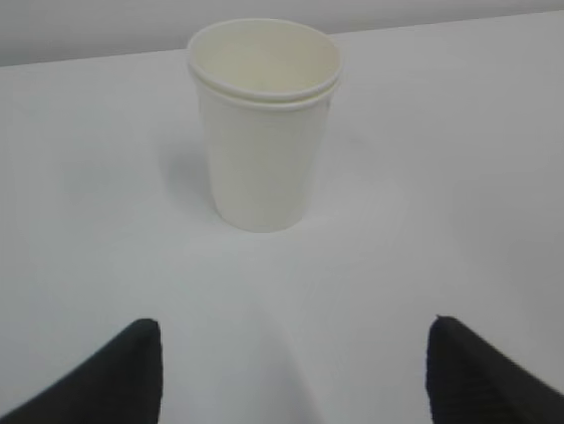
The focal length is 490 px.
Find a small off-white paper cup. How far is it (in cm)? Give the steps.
Location: (265, 126)
Opposite edges: (205, 135), (328, 111)
Span in the image = sqrt((328 - 205)**2 + (135 - 111)**2) = 125 px
Actual span ~ 5.7 cm
Distance from the camera = focal length * actual span / span in the image = 490 * 5.7 / 125 = 22.3 cm
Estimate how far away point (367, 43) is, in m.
0.44
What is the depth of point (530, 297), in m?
0.24
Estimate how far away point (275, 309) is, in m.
0.22
